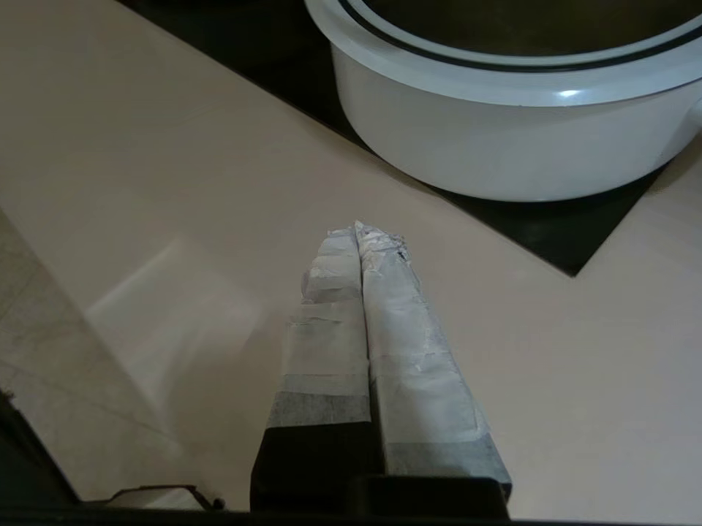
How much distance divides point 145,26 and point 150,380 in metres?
0.47

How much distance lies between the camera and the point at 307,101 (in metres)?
0.46

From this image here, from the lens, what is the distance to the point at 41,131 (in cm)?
48.9

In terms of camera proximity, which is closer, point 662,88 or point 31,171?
point 662,88

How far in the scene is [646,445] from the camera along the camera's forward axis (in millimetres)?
295

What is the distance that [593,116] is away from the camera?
30.0 centimetres

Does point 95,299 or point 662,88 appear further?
point 95,299

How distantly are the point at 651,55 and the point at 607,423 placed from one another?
0.22 metres

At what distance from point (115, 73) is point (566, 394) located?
0.56 m

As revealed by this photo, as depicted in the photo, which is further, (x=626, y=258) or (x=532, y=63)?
(x=626, y=258)

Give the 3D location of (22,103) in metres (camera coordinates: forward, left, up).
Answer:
(0.521, 0.384, 0.187)

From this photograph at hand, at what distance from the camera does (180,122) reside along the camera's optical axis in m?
0.47

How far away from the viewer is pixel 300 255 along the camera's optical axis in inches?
14.38

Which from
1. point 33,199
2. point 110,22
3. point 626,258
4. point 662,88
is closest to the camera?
point 662,88

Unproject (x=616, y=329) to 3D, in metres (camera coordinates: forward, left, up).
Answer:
(0.332, -0.181, -0.045)

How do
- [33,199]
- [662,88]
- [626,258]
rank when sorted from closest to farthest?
[662,88]
[626,258]
[33,199]

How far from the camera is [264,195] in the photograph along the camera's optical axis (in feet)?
1.33

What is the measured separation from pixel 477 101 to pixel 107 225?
32.2 cm

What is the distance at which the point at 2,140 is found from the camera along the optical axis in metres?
0.49

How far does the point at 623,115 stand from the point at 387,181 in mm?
176

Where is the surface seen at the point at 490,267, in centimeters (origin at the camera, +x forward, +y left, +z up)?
(36.2, -10.4, -0.4)

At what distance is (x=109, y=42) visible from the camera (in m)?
0.57

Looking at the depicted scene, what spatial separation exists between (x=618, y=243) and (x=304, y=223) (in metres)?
0.24
